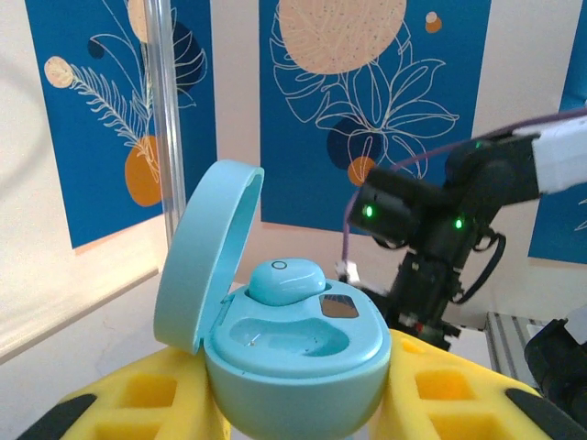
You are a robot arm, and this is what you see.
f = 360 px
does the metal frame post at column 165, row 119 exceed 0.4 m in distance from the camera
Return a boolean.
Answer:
true
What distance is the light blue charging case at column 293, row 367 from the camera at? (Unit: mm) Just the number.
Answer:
67
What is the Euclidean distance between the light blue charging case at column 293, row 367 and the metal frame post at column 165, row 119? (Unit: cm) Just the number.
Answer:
85.6
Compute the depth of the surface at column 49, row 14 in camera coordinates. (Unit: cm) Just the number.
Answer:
58.1
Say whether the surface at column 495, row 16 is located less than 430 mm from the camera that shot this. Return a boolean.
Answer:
false
